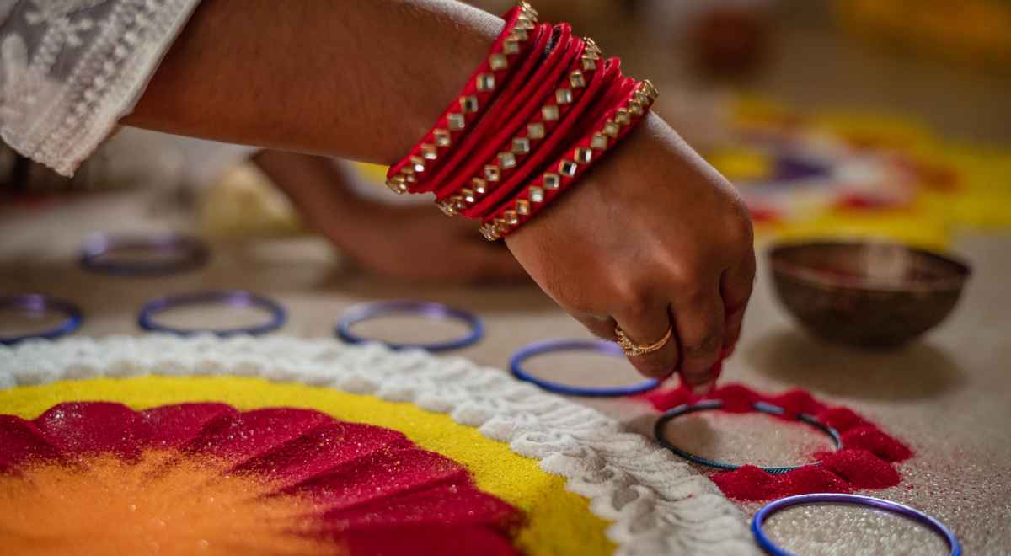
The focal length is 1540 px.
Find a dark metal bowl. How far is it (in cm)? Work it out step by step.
Position in the image: (865, 290)
Edges: (774, 280), (956, 296)
Size in pixels = sqrt((956 - 774)^2 + (296 - 280)^2) = 183 px
Actual size ≈ 7.8 cm
Distance = focal length * actual size / size in pixels = 1540 * 7.8 / 183 = 65.6 cm
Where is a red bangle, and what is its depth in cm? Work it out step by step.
Position in the image: (520, 130)
Edges: (449, 211), (585, 45)
Size in pixels = sqrt((585 - 449)^2 + (211 - 45)^2) = 215 px
Actual size ≈ 6.8 cm
Distance = focal length * actual size / size in pixels = 1540 * 6.8 / 215 = 48.7 cm
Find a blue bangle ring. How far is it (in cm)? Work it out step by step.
Position in the image: (724, 464)
Edges: (653, 430), (841, 440)
Size in pixels = sqrt((841 - 653)^2 + (440 - 430)^2) = 188 px
Actual size ≈ 7.2 cm
Distance = focal length * actual size / size in pixels = 1540 * 7.2 / 188 = 59.0 cm
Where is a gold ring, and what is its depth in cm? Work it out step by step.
Position in the image: (641, 348)
Edges: (617, 344), (669, 340)
Size in pixels = sqrt((669 - 617)^2 + (344 - 340)^2) = 52 px
Actual size ≈ 1.8 cm
Distance = focal length * actual size / size in pixels = 1540 * 1.8 / 52 = 53.3 cm
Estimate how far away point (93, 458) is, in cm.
50.9
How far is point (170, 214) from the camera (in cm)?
90.6
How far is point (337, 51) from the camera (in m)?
0.50
